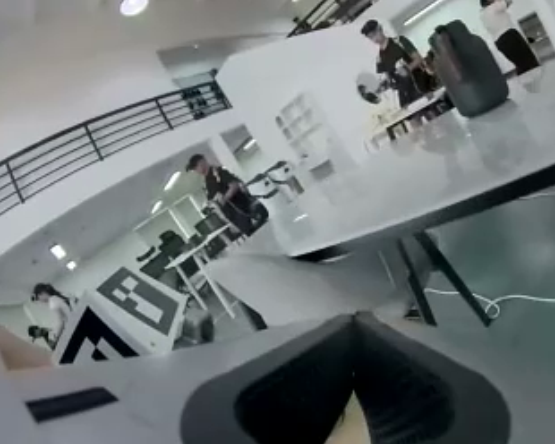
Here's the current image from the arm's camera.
Operator: What's the distance to the spot at pixel 301,230 from the camera position? Tell me briefly.
Robot: 0.61 meters from the camera.
Operator: When you look at this picture and think about how far things are from the camera, which would you say is nearer, the spot at pixel 210,43 or the spot at pixel 521,222? Tell me briefly.
Robot: It's the spot at pixel 521,222.
Operator: From the spot at pixel 521,222, how far is the spot at pixel 301,230? Tell me briefly.
Robot: Close to 1.15 meters.
Operator: Give me the direct distance from the spot at pixel 204,25 to the spot at pixel 287,154. Tell me briefly.
Robot: I'd say 4.26 meters.
